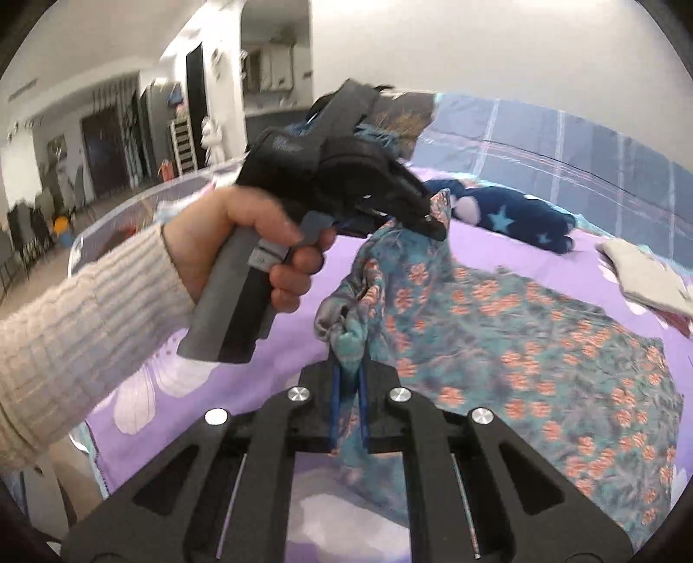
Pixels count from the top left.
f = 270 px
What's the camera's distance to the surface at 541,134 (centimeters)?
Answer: About 74.8 cm
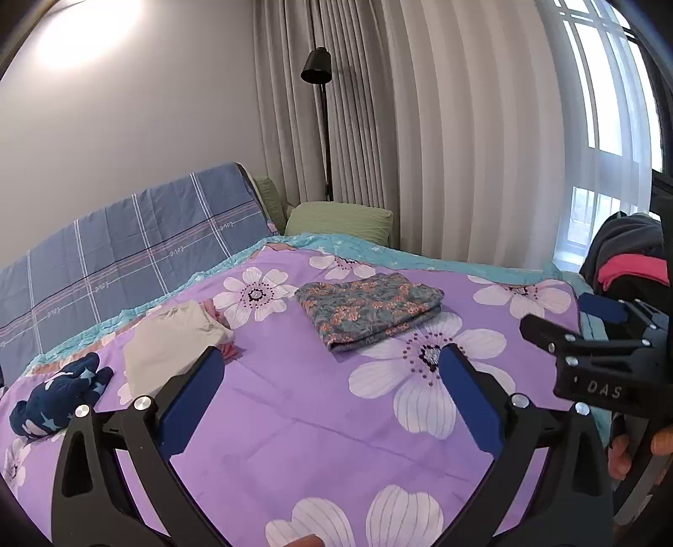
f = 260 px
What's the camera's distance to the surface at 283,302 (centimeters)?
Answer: About 64.1 cm
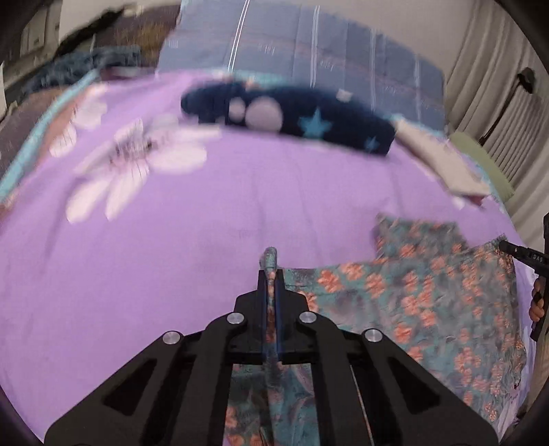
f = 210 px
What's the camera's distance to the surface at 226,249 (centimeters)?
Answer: About 15.6 cm
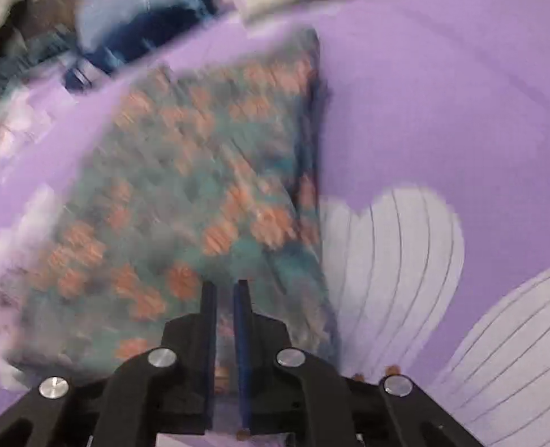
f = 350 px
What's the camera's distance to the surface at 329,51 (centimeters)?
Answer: About 25.6 cm
